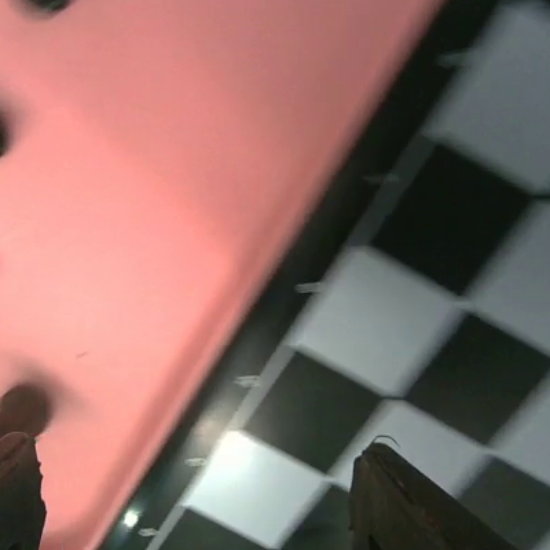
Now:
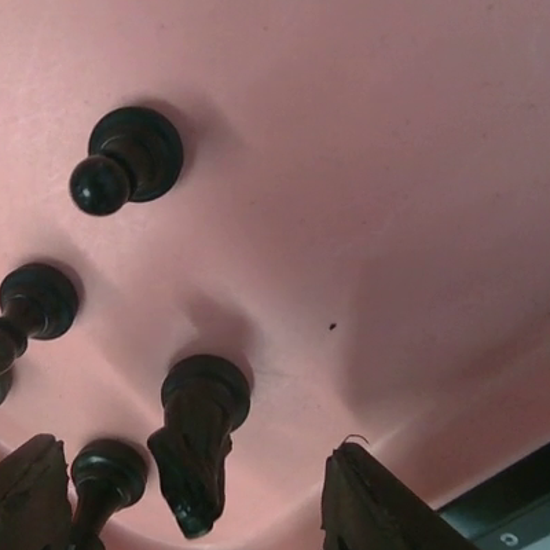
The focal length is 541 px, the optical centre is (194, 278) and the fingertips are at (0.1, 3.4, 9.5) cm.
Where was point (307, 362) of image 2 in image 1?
[74, 379]
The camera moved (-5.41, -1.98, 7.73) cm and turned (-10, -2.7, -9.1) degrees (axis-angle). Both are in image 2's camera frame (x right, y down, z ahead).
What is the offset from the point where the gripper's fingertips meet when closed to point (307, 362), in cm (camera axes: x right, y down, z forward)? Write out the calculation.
Match in image 1: (74, 379)
Lens distortion: small
Without the rotation = (74, 379) rotated by (10, 2.7, 9.1) degrees = (95, 266)
Shift in x = 95 − 307 = -212 px
Pixels from centre = 95 − 194 = -99 px
Depth = (focal length × move right − pixels from centre × move ahead) ÷ shift = (541 × (-5.41) − (-99) × 7.73) ÷ (-212) = (-2926.81 − (-765.27)) ÷ (-212) = -2161.54 ÷ (-212) = 10.2 cm
Right of the camera = (x − centre x) × depth ÷ focal length = (307 − 194) × 10.2 ÷ 541 = 2.1 cm
Down from the camera = (y − centre y) × depth ÷ focal length = (362 − 278) × 10.2 ÷ 541 = 1.6 cm
Offset = (right, down, depth) − fingertips = (2.1, 1.6, 10.2) − (0.1, 3.4, 9.5) = (2.0, -1.8, 0.7) cm
Between the fingers? maybe
